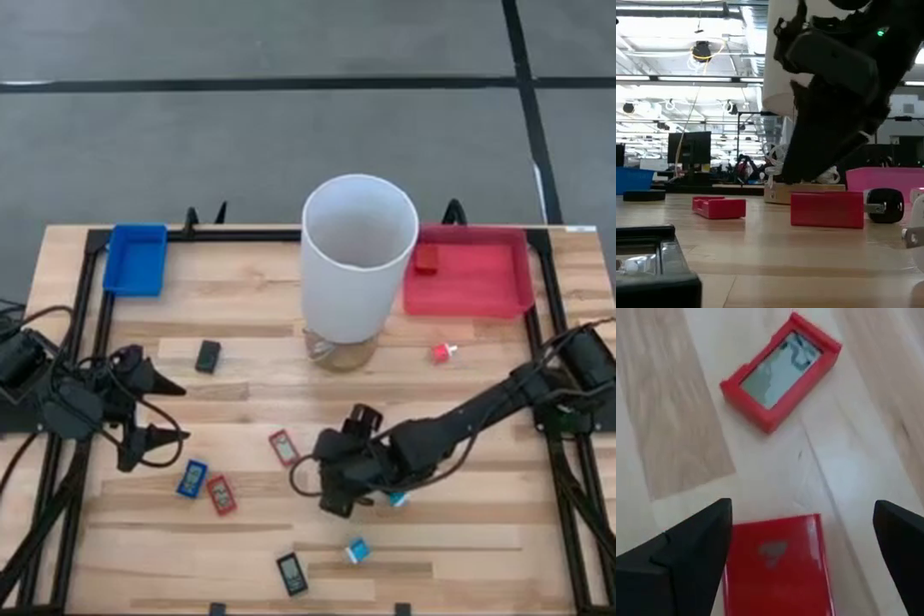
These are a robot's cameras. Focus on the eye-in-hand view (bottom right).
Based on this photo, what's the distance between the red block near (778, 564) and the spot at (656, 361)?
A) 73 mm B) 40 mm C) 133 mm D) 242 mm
C
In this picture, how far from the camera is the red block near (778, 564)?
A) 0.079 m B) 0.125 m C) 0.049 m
B
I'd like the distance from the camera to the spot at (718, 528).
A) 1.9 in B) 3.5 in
B
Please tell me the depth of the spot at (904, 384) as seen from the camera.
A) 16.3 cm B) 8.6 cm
A
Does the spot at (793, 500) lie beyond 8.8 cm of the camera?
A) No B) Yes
B
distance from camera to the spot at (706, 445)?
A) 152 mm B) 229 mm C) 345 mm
A
